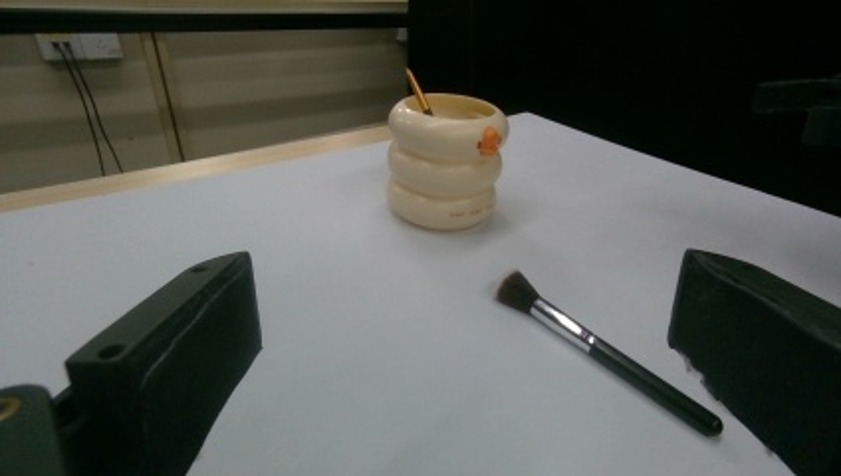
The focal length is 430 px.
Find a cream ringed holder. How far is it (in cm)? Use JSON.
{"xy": [447, 155], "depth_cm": 33.5}
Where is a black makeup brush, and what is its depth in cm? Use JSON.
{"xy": [600, 350], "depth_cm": 25.8}
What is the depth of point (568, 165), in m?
0.529
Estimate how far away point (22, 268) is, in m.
0.293
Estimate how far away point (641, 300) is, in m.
0.316
